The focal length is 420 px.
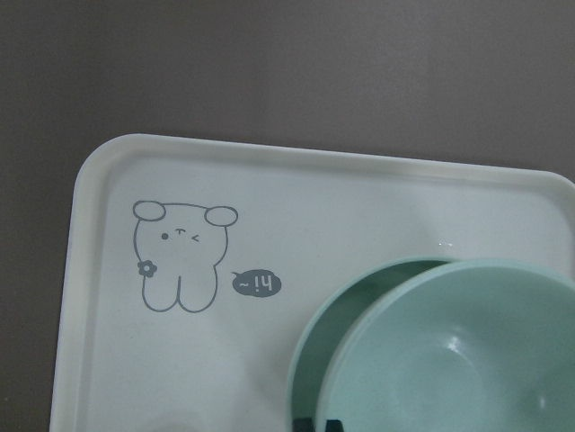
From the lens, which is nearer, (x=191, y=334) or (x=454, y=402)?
(x=454, y=402)

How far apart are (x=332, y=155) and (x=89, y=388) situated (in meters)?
0.19

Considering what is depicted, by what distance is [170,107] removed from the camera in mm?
246

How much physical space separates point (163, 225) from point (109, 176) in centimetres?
4.1

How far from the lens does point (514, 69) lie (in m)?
0.27

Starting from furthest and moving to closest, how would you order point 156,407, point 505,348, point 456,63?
point 456,63 → point 156,407 → point 505,348

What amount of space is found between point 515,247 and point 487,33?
0.14m

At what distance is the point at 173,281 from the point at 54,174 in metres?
0.09

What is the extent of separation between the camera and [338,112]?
0.26 meters

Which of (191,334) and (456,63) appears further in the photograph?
(456,63)

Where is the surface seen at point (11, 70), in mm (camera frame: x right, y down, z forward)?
(-159, -85, 238)

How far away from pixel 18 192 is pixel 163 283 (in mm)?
96

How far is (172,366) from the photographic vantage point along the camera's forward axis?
236 millimetres

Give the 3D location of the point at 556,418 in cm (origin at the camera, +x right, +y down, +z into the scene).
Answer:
(12.6, 9.4, 19.4)

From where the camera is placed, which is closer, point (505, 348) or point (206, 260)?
point (505, 348)

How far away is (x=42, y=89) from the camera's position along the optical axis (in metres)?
0.24

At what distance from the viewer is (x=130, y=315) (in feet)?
0.77

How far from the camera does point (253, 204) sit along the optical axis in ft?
0.81

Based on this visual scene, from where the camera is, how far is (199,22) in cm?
25.0

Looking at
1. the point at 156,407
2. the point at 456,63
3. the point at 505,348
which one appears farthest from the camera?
the point at 456,63

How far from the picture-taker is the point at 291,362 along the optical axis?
0.789ft

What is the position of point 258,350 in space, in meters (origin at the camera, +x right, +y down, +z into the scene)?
(-0.017, 0.076, 0.241)

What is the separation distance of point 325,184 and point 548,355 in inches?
5.58
